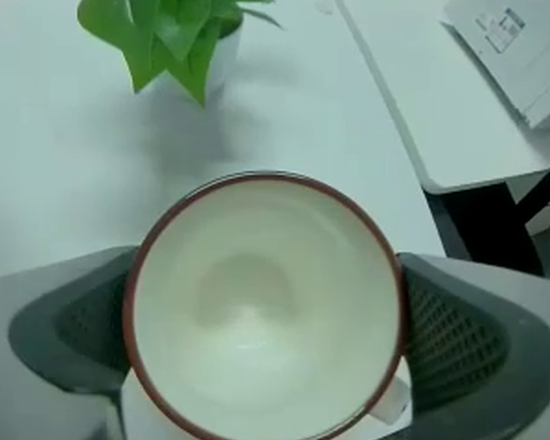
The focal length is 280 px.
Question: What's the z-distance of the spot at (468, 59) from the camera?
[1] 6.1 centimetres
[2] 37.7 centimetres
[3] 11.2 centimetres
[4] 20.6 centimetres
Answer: 2

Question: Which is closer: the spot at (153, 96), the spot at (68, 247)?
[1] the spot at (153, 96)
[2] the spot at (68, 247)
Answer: 2

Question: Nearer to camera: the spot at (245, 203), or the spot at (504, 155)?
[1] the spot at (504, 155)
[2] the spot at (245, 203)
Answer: 2

